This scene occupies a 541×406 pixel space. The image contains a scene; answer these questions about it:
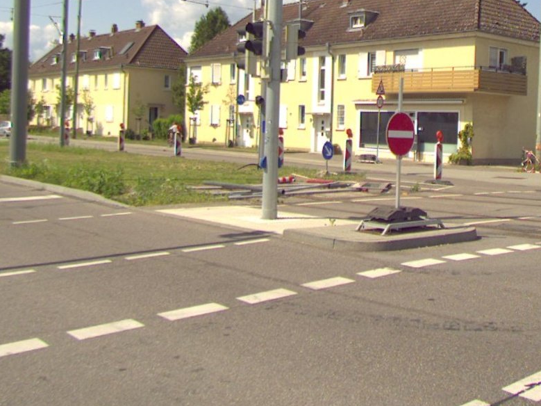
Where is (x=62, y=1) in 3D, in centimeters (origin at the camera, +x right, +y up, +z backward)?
(-1175, 1101, -3980)

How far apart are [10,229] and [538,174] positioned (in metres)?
20.0

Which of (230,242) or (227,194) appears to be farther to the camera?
(227,194)

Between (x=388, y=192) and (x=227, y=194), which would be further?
(x=388, y=192)

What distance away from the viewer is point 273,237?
30.3 ft

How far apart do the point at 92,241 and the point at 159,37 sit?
58.1 m

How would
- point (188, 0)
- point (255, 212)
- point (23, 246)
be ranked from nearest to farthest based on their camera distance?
point (23, 246) < point (255, 212) < point (188, 0)

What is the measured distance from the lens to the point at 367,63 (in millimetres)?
37945

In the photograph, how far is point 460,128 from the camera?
108 ft

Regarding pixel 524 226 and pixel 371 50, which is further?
pixel 371 50

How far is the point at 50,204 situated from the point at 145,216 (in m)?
2.80

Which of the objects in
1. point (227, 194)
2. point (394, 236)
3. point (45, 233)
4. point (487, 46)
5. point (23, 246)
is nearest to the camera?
point (394, 236)

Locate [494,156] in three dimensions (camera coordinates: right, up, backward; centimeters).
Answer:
(1124, 220, -3363)

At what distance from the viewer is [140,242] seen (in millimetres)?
9142

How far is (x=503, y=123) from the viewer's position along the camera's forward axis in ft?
111

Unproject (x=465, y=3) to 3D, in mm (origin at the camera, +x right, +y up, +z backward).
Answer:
(10173, 9988, -34392)

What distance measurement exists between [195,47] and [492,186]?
4638 centimetres

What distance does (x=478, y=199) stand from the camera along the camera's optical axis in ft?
50.6

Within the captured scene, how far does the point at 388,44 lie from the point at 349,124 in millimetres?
5173

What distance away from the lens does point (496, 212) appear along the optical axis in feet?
42.1

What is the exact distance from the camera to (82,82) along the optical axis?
69036 mm

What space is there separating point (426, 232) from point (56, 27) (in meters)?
35.5

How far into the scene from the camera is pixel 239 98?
39058mm
